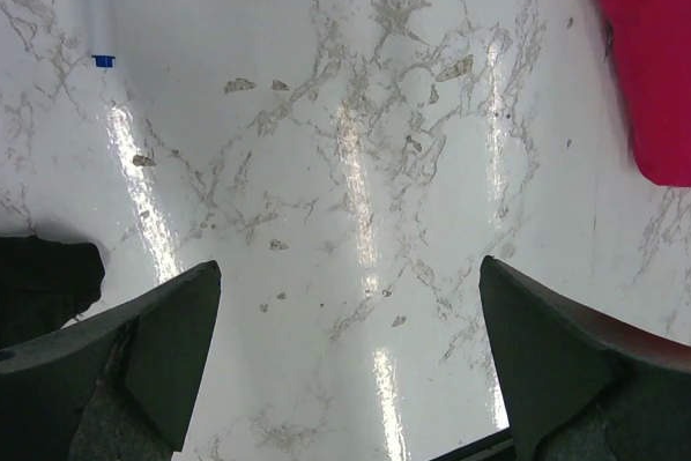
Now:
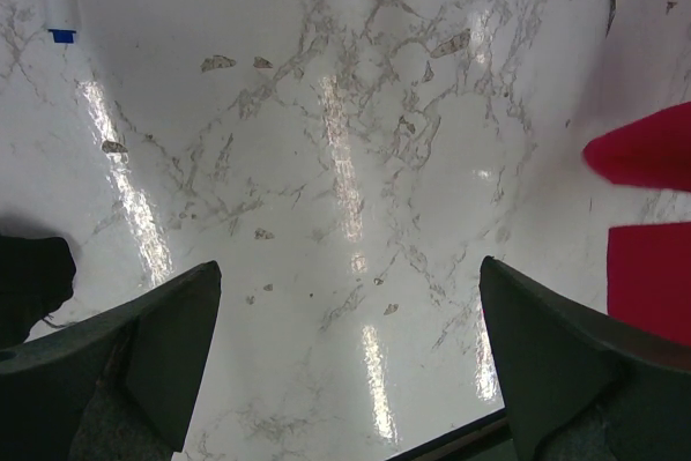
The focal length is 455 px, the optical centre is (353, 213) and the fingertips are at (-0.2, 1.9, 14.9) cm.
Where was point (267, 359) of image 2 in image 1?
[279, 367]
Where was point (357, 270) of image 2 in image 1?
[366, 282]
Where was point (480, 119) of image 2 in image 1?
[484, 139]
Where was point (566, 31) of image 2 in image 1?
[565, 57]
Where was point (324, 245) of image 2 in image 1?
[334, 257]
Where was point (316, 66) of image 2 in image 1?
[328, 88]
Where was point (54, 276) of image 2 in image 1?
[85, 279]
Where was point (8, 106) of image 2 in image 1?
[53, 123]
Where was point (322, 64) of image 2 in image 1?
[335, 86]
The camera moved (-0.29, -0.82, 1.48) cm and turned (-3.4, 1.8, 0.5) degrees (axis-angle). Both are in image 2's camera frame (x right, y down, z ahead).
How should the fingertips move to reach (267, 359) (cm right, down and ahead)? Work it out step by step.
Match in image 1: (279, 367)
Lens distortion: small
Without the rotation = (279, 367) rotated by (3.4, -1.8, -0.5) degrees = (267, 339)
Disparity in y = 339 − 359 = -20 px
Pixels from centre = 339 − 213 = 126 px
Depth = (focal length × move down − pixels from centre × move ahead) ÷ disparity = (455 × (-0.82) − 126 × 1.48) ÷ (-20) = (-373.1 − 186.48) ÷ (-20) = -559.58 ÷ (-20) = 28.0 cm
Right of the camera = (x − centre x) × depth ÷ focal length = (267 − 353) × 28.0 ÷ 455 = -5.3 cm
Down from the camera = (y − centre y) × depth ÷ focal length = (359 − 213) × 28.0 ÷ 455 = 9.0 cm
From the fingertips = (right, down, depth) − fingertips = (-5.3, 9.0, 28.0) − (-0.2, 1.9, 14.9) = (-5.1, 7.1, 13.1) cm
Would the fingertips close on that exact spot? no
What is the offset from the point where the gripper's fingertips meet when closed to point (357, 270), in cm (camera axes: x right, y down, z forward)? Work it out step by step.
Match in image 1: (366, 282)
Lens distortion: small
Without the rotation = (366, 282) rotated by (3.4, -1.8, -0.5) degrees = (352, 255)
Disparity in y = 255 − 270 = -15 px
Pixels from centre = 255 − 213 = 42 px
Depth = (focal length × move down − pixels from centre × move ahead) ÷ disparity = (455 × (-0.82) − 42 × 1.48) ÷ (-15) = (-373.1 − 62.16) ÷ (-15) = -435.26 ÷ (-15) = 29.0 cm
Right of the camera = (x − centre x) × depth ÷ focal length = (357 − 353) × 29.0 ÷ 455 = 0.3 cm
Down from the camera = (y − centre y) × depth ÷ focal length = (270 − 213) × 29.0 ÷ 455 = 3.6 cm
From the fingertips = (right, down, depth) − fingertips = (0.3, 3.6, 29.0) − (-0.2, 1.9, 14.9) = (0.5, 1.7, 14.1) cm
Would the fingertips close on that exact spot? no
